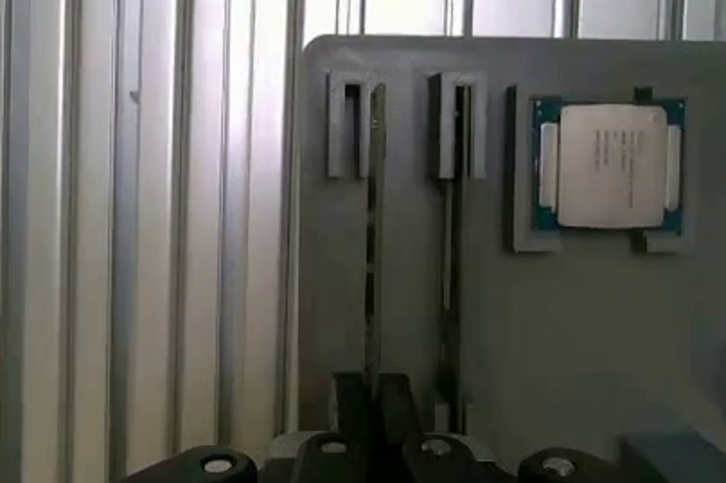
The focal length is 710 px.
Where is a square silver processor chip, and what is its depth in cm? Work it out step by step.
Location: (613, 164)
Edge pixels: (609, 105), (609, 228)
Span in the image = 228 − 105 = 123 px
Real span ≈ 4.2 cm
Depth = focal length × real span ÷ span in the image = 710 × 4.2 ÷ 123 = 24.2 cm
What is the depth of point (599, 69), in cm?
25.3
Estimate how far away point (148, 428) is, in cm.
26.0
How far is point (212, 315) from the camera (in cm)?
26.0
